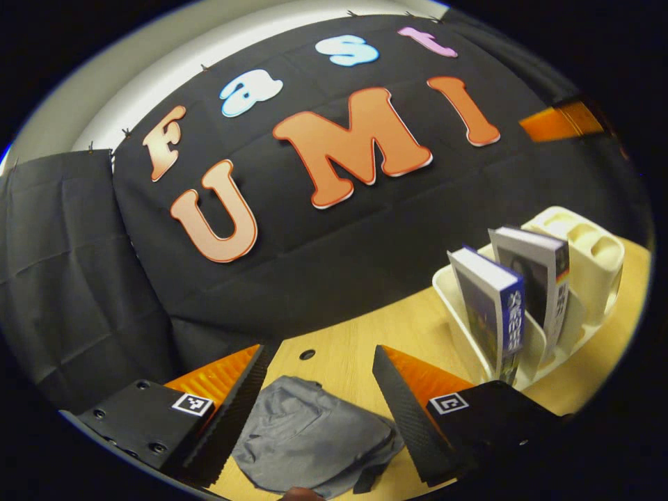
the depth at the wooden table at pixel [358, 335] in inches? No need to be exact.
25
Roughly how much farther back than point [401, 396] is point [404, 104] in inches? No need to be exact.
16
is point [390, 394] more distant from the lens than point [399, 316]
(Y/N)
N
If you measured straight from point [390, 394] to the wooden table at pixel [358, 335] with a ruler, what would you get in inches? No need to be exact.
23
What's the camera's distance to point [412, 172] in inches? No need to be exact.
23
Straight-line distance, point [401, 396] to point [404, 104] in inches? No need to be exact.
28
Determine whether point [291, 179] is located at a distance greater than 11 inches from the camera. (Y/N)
Y
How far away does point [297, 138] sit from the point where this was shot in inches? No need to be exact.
22
